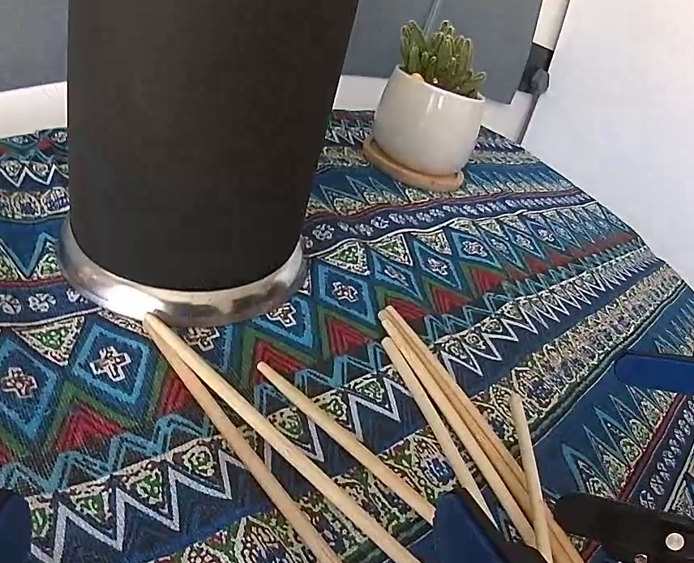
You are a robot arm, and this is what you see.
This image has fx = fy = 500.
Operator: Relative to the camera, is the black cup at pixel (208, 78) nearer than the spot at (460, 224)?
Robot: yep
Operator: Is the spot at (160, 83) nearer than 0.3 metres to the camera or not?
Robot: yep
Operator: Let me check the distance from the black cup at pixel (208, 78) to the spot at (264, 49). In metres, please. Round it.
Robot: 0.02 metres
Operator: Tell me how far into the scene the spot at (434, 480) sits, measured from the camera. In metres, please. Round it.
Robot: 0.17 metres
Operator: How far back from the lens is the spot at (264, 49) in metres? Round it.
Robot: 0.14 metres
